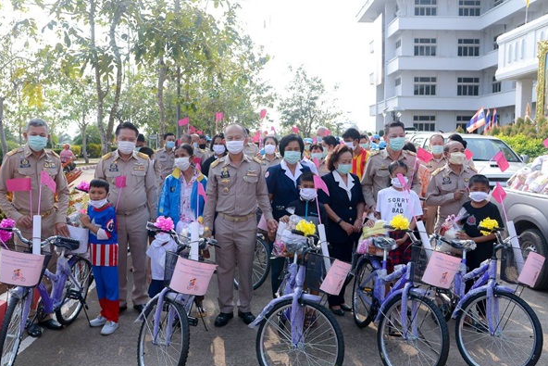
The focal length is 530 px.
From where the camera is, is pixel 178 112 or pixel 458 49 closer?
pixel 178 112

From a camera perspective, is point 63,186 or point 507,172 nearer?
point 63,186

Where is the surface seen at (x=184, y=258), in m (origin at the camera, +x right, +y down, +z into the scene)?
(-0.63, 0.53, 3.70)

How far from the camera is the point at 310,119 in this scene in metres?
38.3

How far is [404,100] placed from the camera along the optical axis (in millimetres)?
46662

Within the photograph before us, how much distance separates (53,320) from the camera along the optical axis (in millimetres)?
5002

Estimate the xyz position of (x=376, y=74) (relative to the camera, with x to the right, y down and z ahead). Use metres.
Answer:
(9.44, -10.02, 49.74)

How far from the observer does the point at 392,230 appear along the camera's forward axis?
465 centimetres

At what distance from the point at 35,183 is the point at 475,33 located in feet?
152

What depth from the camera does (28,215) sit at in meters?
4.90

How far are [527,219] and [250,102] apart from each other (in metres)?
28.2

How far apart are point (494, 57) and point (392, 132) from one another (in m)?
41.0

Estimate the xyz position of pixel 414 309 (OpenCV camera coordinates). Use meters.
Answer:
(1.07, 0.96, 4.09)

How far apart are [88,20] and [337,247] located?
5.99 meters

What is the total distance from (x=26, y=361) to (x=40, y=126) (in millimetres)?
2071

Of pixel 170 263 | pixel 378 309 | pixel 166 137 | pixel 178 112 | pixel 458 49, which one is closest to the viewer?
pixel 170 263

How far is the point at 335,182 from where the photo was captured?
5.56 metres

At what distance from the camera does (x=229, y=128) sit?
511cm

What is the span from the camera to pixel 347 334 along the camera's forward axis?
16.3ft

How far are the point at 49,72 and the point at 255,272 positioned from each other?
5.06 m

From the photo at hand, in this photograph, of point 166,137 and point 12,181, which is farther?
point 166,137

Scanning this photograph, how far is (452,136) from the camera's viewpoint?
7.44 metres

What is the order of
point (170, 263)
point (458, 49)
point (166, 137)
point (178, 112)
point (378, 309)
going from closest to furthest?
1. point (170, 263)
2. point (378, 309)
3. point (166, 137)
4. point (178, 112)
5. point (458, 49)
